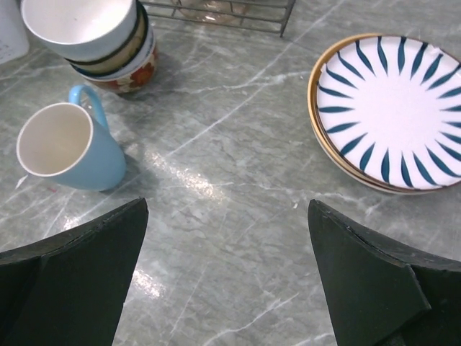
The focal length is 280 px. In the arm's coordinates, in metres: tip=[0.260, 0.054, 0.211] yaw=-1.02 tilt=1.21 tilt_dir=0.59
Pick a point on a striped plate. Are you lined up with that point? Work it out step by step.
Striped plate: at (387, 108)
Going straight down, the gripper lands at: (247, 242)
Offset right in the image ≈ 0.169 m
Offset up in the image ≈ 0.150 m
Image right, in the arm's axes = (cos(yaw), sin(yaw)) = (cos(-1.02), sin(-1.02)) = (0.523, -0.852)
Image up, in the arm's axes = (-sin(yaw), cos(yaw)) = (0.852, 0.523)
Move = offset right × image right + offset up × image up = 0.169 × (0.523, -0.852) + 0.150 × (0.852, 0.523) = (0.216, -0.066) m
New position = tip + move = (0.260, 0.054) + (0.216, -0.066) = (0.476, -0.012) m
Distance to move = √(0.216² + (-0.066)²) = 0.226 m
Lined up (within 0.02 m)? 0.226 ≥ 0.02, so no
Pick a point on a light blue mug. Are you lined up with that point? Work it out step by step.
Light blue mug: at (66, 147)
Going straight down, the gripper lands at: (247, 242)
Offset right in the image ≈ -0.213 m
Offset up in the image ≈ 0.105 m
Image right, in the arm's axes = (cos(yaw), sin(yaw)) = (cos(-1.02), sin(-1.02)) = (0.523, -0.852)
Image up, in the arm's axes = (-sin(yaw), cos(yaw)) = (0.852, 0.523)
Move = offset right × image right + offset up × image up = -0.213 × (0.523, -0.852) + 0.105 × (0.852, 0.523) = (-0.022, 0.236) m
New position = tip + move = (0.260, 0.054) + (-0.022, 0.236) = (0.238, 0.290) m
Distance to move = √((-0.022)² + 0.236²) = 0.237 m
Lined up (within 0.02 m)? 0.237 ≥ 0.02, so no
